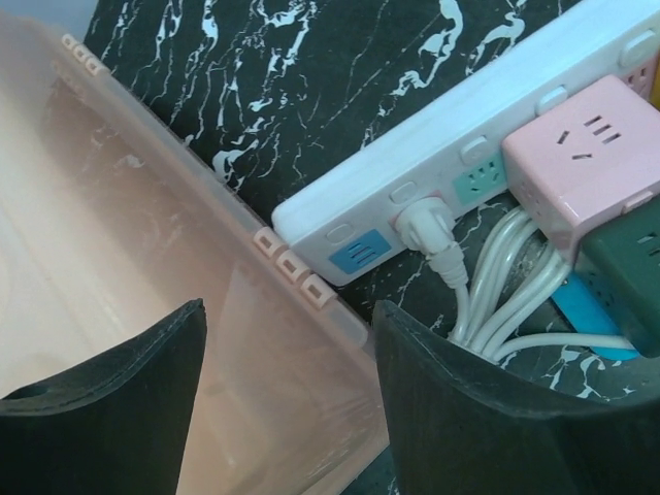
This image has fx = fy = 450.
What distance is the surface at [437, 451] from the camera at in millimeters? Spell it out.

eighty-four millimetres

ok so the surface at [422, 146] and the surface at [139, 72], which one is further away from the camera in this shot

the surface at [139, 72]

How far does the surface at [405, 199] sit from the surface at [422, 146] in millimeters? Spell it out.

thirty-two millimetres

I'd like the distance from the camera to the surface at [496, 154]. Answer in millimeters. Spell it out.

two hundred fifty millimetres

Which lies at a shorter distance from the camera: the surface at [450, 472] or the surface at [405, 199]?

the surface at [450, 472]

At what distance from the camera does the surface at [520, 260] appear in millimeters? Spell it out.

two hundred ninety-four millimetres

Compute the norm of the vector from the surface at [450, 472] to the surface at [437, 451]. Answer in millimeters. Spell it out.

six millimetres

